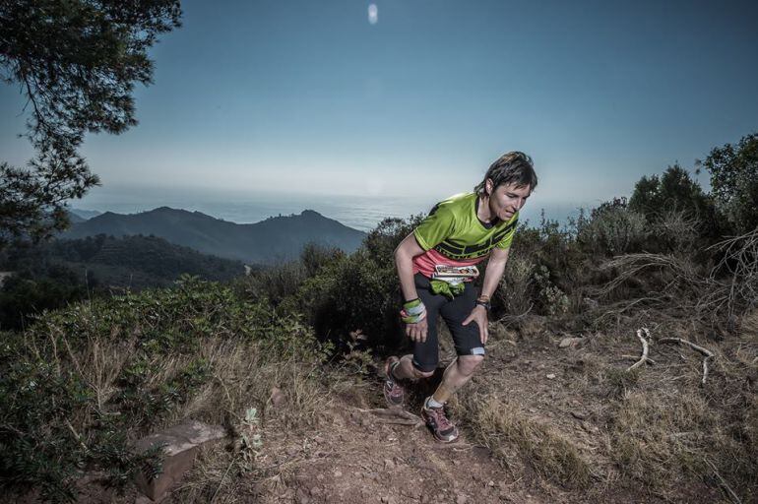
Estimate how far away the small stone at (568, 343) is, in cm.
443.8
